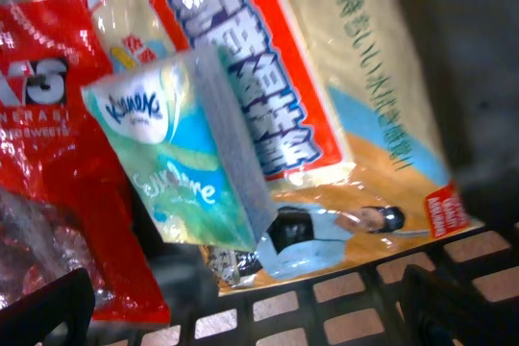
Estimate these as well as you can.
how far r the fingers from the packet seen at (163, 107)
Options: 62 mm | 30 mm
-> 62 mm
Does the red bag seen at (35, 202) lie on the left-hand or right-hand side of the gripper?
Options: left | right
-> left
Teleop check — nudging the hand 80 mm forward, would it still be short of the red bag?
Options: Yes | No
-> No
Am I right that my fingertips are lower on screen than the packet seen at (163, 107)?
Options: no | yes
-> yes
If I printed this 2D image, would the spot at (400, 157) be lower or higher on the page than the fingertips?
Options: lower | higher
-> higher
